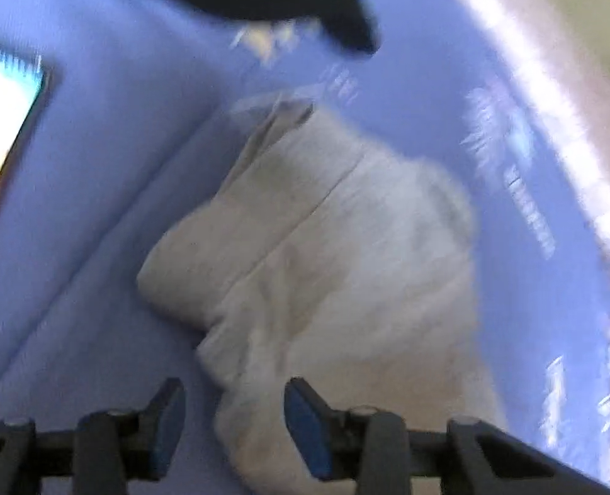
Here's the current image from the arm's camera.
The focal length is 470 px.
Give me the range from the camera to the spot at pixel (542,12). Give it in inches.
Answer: 37 inches.
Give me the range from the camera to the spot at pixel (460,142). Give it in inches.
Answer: 20 inches.
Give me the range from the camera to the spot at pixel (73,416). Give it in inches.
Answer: 6 inches.
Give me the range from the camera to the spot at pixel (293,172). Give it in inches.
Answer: 8 inches.
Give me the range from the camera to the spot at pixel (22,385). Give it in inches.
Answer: 6 inches.
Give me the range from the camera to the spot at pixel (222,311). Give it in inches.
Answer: 7 inches.
